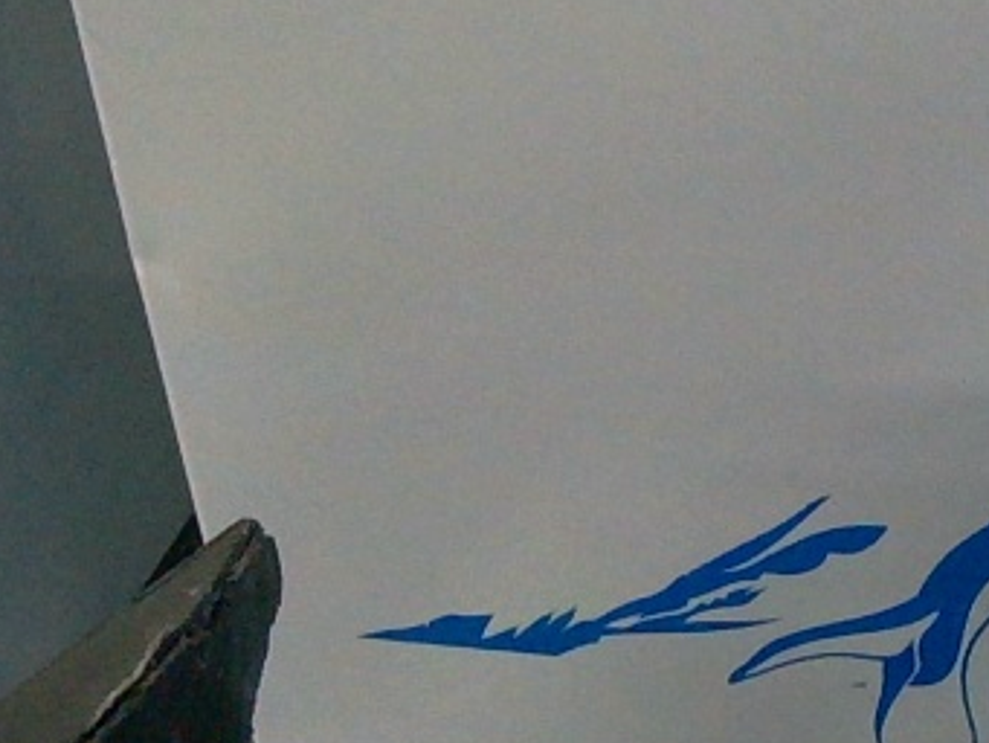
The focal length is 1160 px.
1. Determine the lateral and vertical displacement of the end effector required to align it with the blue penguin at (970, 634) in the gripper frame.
right: 6.0 centimetres, then down: 10.1 centimetres
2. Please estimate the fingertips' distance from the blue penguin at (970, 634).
around 15.1 centimetres
